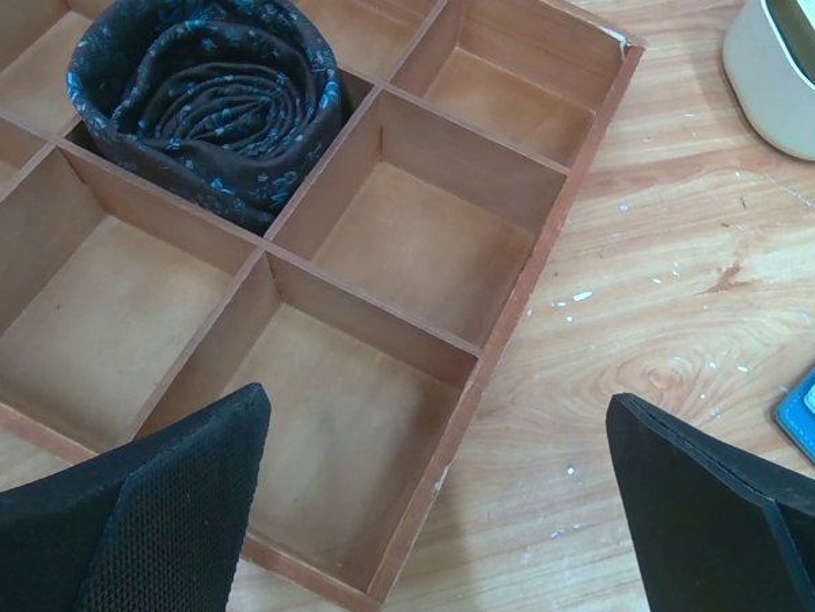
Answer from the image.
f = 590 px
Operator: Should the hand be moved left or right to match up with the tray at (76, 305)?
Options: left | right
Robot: left
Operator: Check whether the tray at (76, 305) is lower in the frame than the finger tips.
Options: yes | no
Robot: no
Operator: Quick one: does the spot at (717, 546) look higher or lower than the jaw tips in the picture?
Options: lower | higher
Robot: lower
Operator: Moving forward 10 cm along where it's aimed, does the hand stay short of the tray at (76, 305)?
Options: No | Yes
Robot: No
